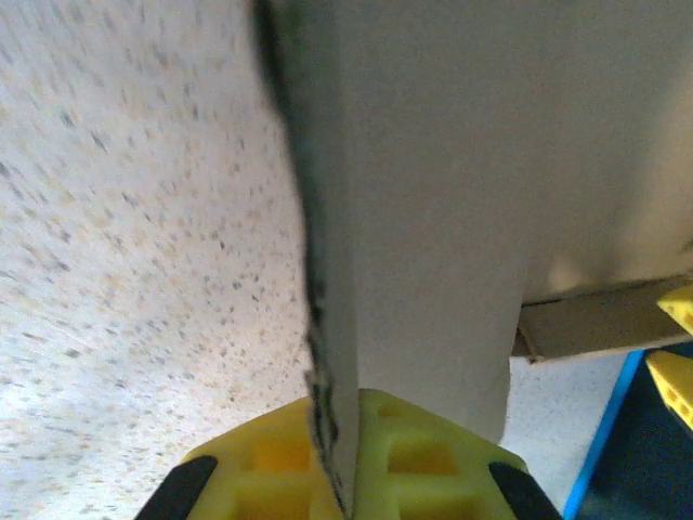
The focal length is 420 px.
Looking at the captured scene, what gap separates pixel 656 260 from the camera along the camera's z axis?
273 mm

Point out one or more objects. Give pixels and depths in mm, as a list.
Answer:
- cardboard panel (455, 195): 208 mm

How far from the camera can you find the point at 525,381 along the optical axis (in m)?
0.371

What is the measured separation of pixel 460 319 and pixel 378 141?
0.380 feet

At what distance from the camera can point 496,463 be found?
6.1cm

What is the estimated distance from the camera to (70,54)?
143 millimetres

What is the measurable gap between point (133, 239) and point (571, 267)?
252 mm

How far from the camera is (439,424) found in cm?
7.4

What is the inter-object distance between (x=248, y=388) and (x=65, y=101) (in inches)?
5.88

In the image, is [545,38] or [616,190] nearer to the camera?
[545,38]

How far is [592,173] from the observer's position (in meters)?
0.231

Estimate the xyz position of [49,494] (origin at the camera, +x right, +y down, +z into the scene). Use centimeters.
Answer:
(-12.6, 10.0, 17.8)

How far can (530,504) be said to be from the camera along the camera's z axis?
53 mm

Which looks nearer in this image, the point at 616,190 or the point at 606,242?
the point at 616,190

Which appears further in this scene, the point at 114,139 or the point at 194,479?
the point at 114,139

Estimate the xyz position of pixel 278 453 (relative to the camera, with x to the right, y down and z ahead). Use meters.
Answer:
(-0.011, 0.033, 0.071)

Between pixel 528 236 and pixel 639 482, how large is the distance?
0.457 meters

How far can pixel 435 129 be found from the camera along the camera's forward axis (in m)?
0.191
